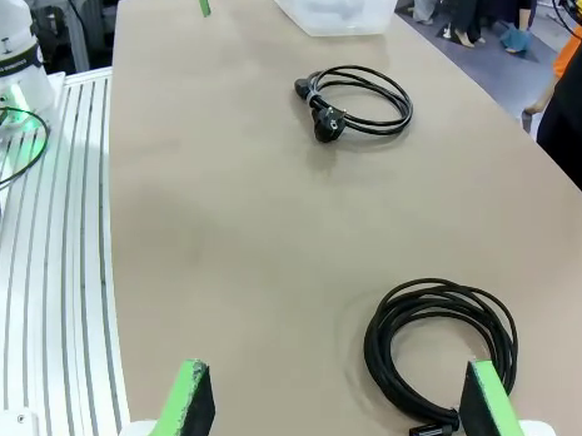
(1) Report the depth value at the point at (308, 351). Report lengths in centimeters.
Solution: 36.9 centimeters.
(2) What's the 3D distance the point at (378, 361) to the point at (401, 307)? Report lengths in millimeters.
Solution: 61 millimeters.
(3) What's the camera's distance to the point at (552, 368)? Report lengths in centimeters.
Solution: 35.8 centimeters.
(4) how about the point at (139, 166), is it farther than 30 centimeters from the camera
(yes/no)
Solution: Yes.
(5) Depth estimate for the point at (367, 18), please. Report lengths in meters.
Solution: 0.784 meters.
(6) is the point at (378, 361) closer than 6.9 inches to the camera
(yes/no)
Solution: No.
